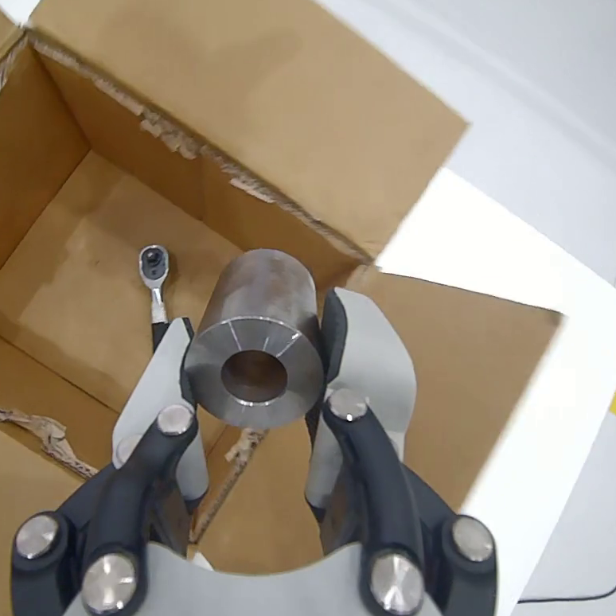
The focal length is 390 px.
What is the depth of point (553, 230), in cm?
116.8
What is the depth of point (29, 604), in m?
0.06
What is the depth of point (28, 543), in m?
0.07
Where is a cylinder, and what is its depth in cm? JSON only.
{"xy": [252, 364], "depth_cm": 11.4}
